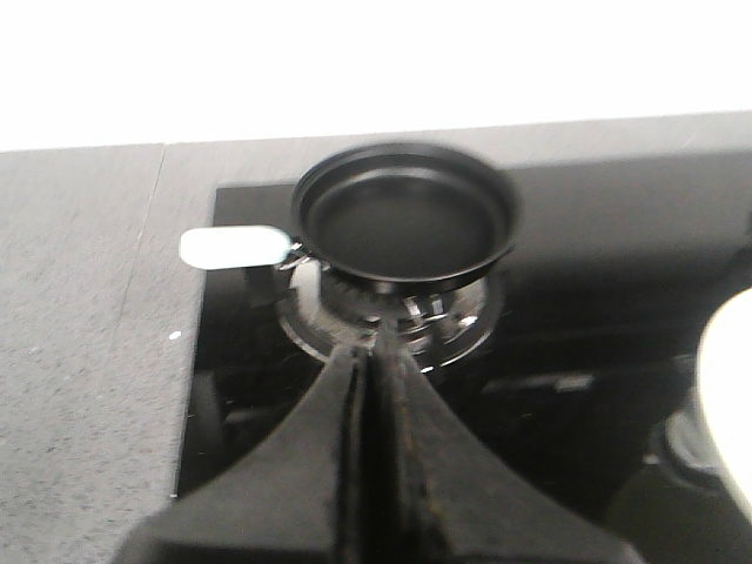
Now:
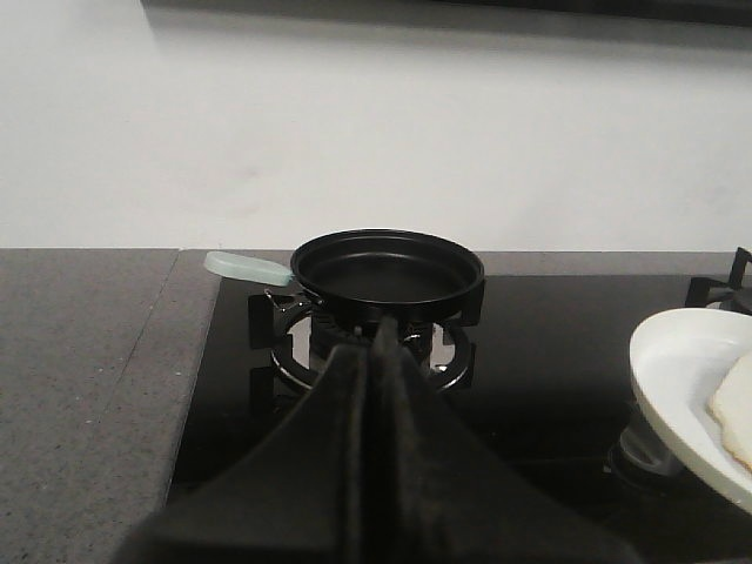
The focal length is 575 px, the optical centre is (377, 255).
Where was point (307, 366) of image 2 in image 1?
[316, 324]
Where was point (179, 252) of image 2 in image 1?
[165, 147]
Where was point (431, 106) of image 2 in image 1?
out of view
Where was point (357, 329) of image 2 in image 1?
[370, 289]
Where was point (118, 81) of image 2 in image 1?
out of view
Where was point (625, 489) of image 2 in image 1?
[671, 484]
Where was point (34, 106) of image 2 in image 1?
out of view
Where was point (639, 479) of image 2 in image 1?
[688, 473]
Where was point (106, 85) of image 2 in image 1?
out of view
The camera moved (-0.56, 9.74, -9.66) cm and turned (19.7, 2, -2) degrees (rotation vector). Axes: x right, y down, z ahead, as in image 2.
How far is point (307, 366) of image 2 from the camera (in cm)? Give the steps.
In image 1: (316, 324)
Lens distortion: small
Without the rotation = (316, 324) rotated by (-19.7, -2, 2) degrees = (281, 540)
Shift in y = 540 - 366 = 174 px
Pixels from centre = 540 - 255 = 285 px
Depth = (focal length * move down - pixels from centre * move ahead) / shift = (575 * 9.74 - 285 * (-9.66)) / 174 = (5600.5 - (-2753.1)) / 174 = 8353.6 / 174 = 48.0 cm
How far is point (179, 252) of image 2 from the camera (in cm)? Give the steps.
In image 1: (165, 147)
Lens distortion: small
Without the rotation = (165, 147) rotated by (-19.7, -2, 2) degrees = (144, 339)
Shift in y = 339 - 252 = 87 px
Pixels from centre = 339 - 255 = 84 px
Depth = (focal length * move down - pixels from centre * move ahead) / shift = (575 * 9.74 - 84 * (-9.66)) / 87 = (5600.5 - (-811.44)) / 87 = 6411.94 / 87 = 73.7 cm
